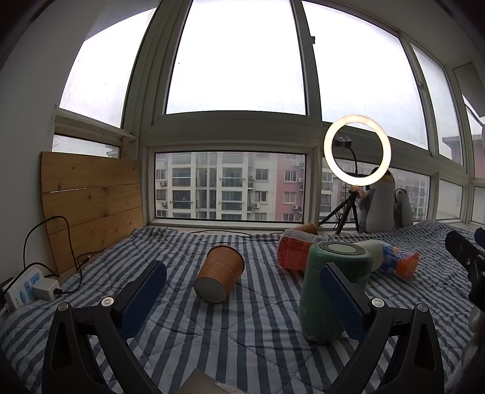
> If the brown paper cup located at (x=220, y=277) is handed over to where the green cup located at (x=316, y=293) sits, which way does it travel in the image, right or left?
A. right
B. left
A. right
> To slide the brown paper cup located at (x=220, y=277) until it touches the green cup located at (x=316, y=293), which way, left or right, must the brown paper cup located at (x=220, y=277) be pushed as seen in the image?
A. left
B. right
B. right
